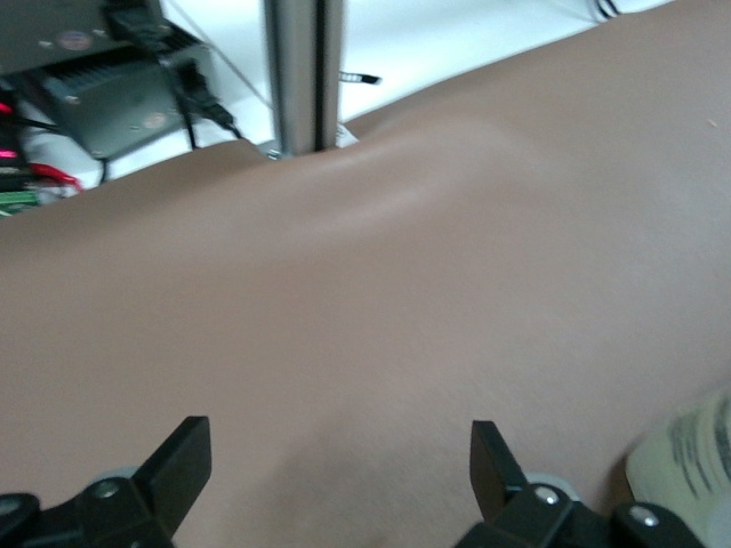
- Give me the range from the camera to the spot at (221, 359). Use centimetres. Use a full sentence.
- The spot at (221, 359) appears at a camera distance of 24 cm.
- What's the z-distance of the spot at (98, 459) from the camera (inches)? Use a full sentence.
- The range from the camera to the spot at (98, 459) is 8 in.
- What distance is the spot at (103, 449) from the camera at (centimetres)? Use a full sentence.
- The spot at (103, 449) has a depth from the camera of 21 cm.
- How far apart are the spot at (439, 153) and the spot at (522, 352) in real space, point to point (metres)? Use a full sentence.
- The spot at (522, 352) lies at a distance from the spot at (439, 153) of about 0.18 m.
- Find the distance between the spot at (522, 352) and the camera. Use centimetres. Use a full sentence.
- The camera is separated from the spot at (522, 352) by 27 cm.
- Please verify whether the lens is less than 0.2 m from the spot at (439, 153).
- nope
